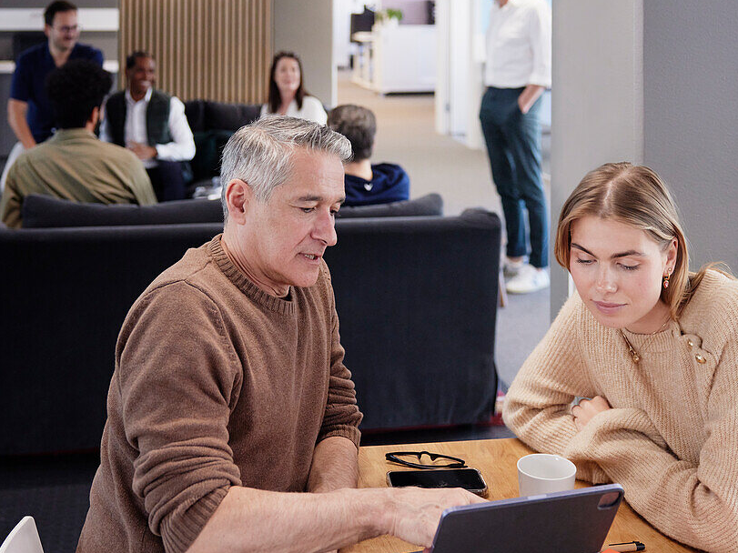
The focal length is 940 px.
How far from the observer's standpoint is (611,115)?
253cm

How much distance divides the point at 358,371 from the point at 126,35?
538 centimetres

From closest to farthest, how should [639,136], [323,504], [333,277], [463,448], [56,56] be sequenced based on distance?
[323,504], [463,448], [639,136], [333,277], [56,56]

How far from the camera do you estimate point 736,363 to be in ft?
5.25

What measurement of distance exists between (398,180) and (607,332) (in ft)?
7.24

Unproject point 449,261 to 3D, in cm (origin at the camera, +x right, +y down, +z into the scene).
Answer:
(30, -6, 348)

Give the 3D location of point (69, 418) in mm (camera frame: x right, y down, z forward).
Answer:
(-1060, 505, 3304)

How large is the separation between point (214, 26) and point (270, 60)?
55cm

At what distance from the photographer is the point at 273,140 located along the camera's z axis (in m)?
1.53

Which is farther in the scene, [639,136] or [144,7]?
[144,7]

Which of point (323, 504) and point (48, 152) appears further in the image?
point (48, 152)

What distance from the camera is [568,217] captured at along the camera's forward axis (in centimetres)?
175

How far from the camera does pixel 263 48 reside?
800cm

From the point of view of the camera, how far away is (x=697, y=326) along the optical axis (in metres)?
1.69

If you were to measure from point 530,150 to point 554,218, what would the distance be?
2929mm

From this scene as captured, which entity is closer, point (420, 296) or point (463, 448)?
point (463, 448)

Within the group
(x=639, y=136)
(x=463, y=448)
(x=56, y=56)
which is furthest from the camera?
(x=56, y=56)

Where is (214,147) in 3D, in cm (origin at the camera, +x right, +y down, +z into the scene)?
(-117, -98, 709)

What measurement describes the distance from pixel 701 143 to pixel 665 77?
0.19 metres

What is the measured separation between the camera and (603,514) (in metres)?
1.25

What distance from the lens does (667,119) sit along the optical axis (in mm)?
2410

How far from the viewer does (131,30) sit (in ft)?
25.8

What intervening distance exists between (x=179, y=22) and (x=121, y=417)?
698 cm
